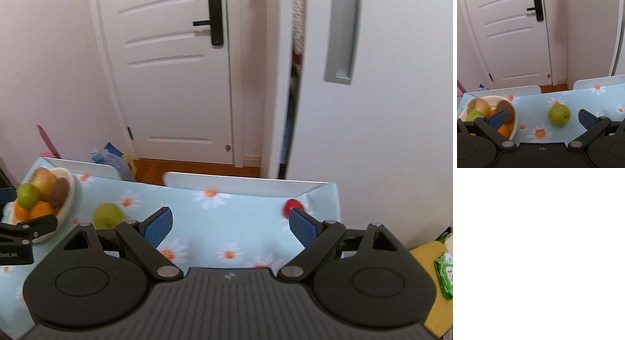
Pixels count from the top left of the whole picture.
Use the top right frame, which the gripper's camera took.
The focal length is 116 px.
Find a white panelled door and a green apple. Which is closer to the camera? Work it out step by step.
White panelled door: at (512, 39), depth ~ 107.6 cm
Green apple: at (559, 115), depth ~ 25.3 cm
Comparison: 25.3 < 107.6
Answer: green apple
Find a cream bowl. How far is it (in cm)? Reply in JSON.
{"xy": [515, 126], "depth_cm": 25.1}
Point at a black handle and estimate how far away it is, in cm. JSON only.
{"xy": [537, 7], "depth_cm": 86.7}
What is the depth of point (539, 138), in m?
0.259
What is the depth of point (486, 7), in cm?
82.3
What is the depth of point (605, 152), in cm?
4.9
